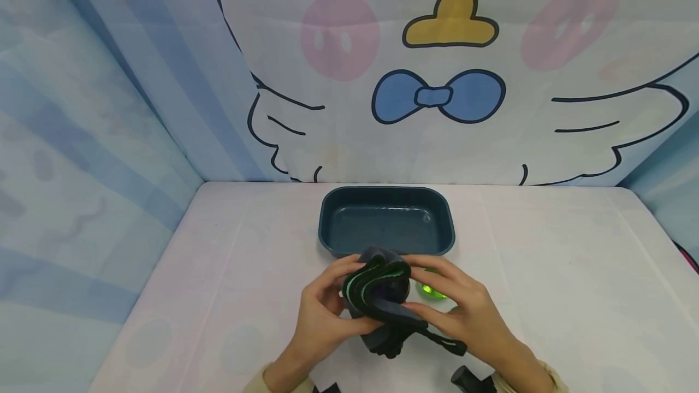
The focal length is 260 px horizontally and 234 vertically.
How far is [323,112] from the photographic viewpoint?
48.6 centimetres

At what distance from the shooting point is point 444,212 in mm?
504

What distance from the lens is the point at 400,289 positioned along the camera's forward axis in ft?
1.01

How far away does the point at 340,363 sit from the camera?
1.357 feet

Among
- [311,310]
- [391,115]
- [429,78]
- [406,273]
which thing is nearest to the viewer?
[406,273]

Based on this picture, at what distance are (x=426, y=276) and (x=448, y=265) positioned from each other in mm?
32

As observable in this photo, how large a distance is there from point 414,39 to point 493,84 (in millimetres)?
151

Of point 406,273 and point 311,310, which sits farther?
point 311,310

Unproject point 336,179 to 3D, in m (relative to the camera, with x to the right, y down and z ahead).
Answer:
(-0.027, -0.051, 0.634)

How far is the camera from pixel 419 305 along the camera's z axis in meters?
0.30

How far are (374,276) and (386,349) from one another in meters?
0.12

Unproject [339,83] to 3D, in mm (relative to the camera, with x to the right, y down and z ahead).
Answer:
(-13, -205, 425)

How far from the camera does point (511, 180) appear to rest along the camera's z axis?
600 mm

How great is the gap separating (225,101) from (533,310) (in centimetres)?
64.1

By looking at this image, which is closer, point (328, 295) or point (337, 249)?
point (328, 295)

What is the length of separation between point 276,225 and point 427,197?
12.80 inches

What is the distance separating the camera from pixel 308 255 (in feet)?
1.73

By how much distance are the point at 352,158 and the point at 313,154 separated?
84 mm

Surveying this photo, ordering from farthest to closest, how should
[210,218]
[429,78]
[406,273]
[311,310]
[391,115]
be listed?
[210,218] → [391,115] → [429,78] → [311,310] → [406,273]

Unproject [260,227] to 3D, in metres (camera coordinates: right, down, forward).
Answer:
(-0.189, 0.070, 0.575)

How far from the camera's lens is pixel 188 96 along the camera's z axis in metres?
0.44

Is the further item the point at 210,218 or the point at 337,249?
the point at 210,218

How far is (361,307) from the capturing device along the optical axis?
0.26 meters
